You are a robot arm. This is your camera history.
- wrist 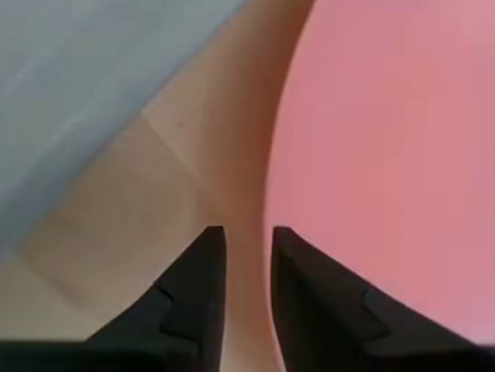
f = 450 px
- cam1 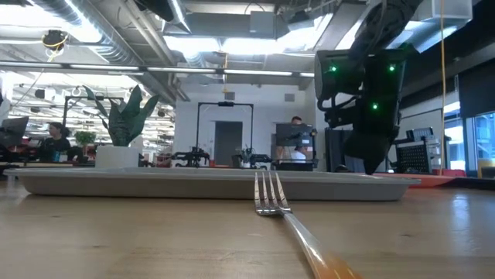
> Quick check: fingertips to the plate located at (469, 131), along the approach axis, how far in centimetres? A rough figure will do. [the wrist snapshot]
6 cm
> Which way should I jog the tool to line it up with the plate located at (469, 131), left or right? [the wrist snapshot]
Right
